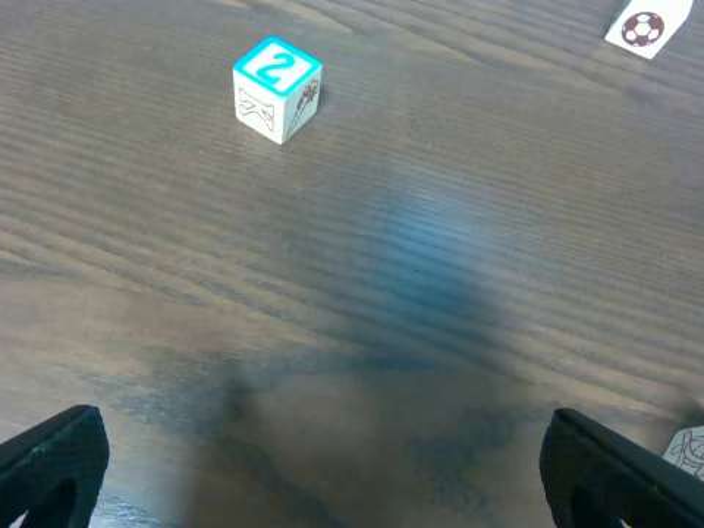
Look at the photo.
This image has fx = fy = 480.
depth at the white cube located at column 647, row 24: 11.3in.
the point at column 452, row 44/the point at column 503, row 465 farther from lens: The point at column 452, row 44.
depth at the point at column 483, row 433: 7.1in.
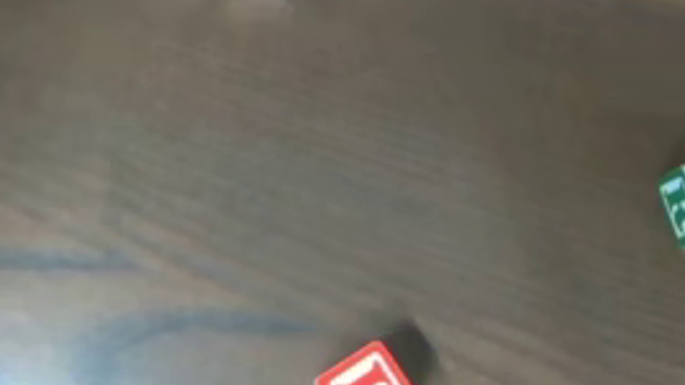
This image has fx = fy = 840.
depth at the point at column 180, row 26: 15.0in.
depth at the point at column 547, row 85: 14.9in.
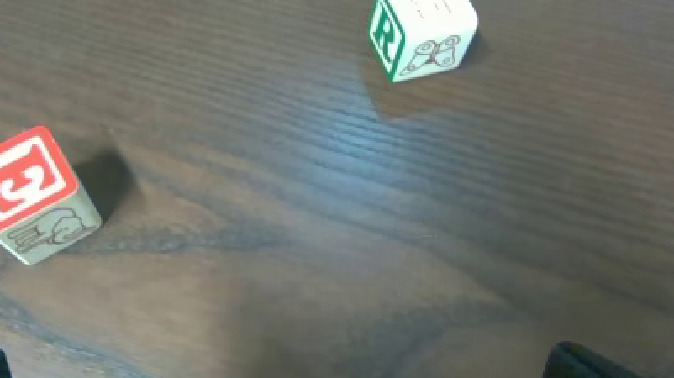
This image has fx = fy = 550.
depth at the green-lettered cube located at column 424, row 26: 8.3in.
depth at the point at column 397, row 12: 8.4in.
